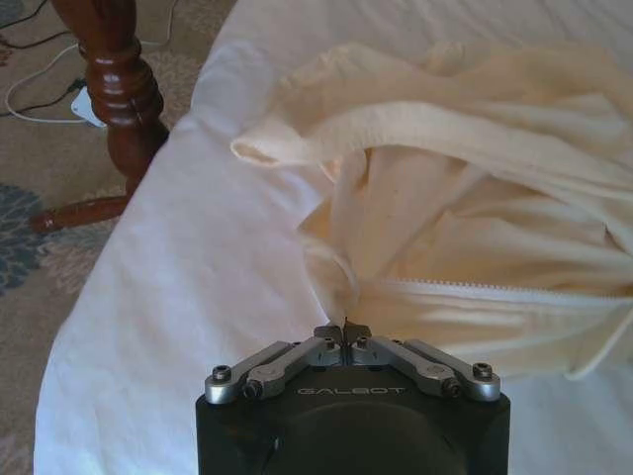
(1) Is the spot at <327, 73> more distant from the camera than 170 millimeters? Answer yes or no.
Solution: yes
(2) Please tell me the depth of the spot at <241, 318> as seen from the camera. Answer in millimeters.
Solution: 267 millimeters
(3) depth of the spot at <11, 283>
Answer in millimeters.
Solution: 895 millimeters
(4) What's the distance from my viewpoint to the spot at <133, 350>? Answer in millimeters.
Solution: 258 millimeters
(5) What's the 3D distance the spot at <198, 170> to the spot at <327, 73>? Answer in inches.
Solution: 6.5 inches
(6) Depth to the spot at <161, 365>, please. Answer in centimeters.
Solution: 25.3 centimeters
